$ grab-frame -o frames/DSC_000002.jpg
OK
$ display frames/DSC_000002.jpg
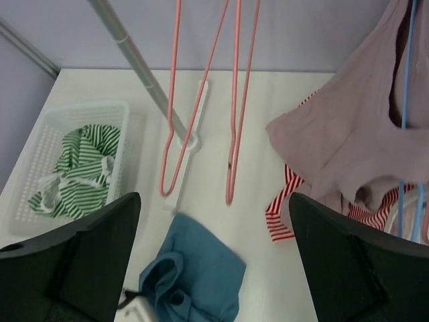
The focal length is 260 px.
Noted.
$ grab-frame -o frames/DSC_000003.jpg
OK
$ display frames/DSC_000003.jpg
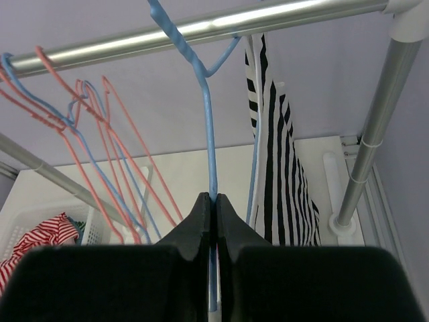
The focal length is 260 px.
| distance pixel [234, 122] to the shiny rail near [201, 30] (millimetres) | 491 |
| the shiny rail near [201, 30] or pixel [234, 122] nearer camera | shiny rail near [201, 30] |
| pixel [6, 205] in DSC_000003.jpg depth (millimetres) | 892 |
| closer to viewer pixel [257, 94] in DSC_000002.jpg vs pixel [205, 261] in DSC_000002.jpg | pixel [205, 261] in DSC_000002.jpg |
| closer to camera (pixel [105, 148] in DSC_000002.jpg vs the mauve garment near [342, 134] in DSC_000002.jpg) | mauve garment near [342, 134] in DSC_000002.jpg |
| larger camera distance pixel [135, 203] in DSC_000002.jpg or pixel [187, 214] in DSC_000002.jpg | pixel [187, 214] in DSC_000002.jpg |
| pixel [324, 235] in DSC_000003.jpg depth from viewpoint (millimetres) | 589 |
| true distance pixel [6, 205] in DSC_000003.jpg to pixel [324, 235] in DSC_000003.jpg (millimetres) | 1012 |
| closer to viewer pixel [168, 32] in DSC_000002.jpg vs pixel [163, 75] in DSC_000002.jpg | pixel [168, 32] in DSC_000002.jpg |
